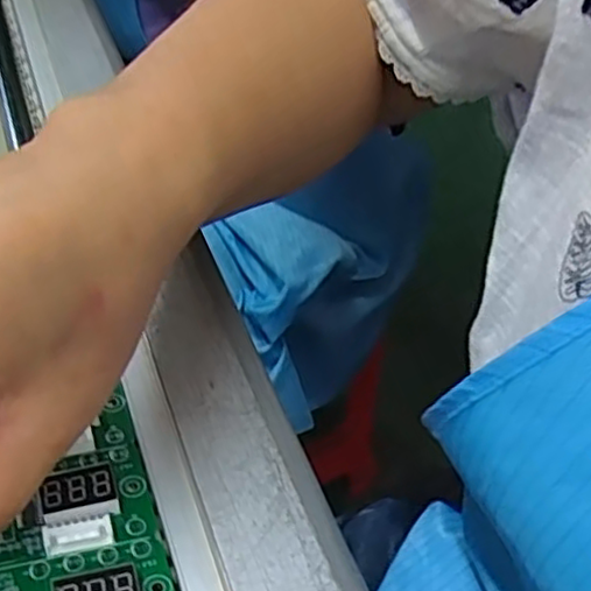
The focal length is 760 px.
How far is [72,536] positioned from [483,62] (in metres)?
0.233

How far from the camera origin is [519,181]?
11.38 inches

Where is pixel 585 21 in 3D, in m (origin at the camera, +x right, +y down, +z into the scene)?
(0.081, -0.075, 0.255)

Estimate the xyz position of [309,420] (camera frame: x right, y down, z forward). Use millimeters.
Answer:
(12, 118, 710)

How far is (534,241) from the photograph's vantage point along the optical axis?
284 mm

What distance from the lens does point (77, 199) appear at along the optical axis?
185 mm

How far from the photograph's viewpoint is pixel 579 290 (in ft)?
0.760

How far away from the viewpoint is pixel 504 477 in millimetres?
224

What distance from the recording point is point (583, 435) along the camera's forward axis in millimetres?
204

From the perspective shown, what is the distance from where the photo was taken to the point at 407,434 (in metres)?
1.156

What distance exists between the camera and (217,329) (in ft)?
0.891

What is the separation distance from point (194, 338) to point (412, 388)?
0.936m

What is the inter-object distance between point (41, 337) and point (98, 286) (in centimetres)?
1.9

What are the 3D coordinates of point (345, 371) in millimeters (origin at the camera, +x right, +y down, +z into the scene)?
(49, 83, 808)

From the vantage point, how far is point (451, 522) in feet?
1.123
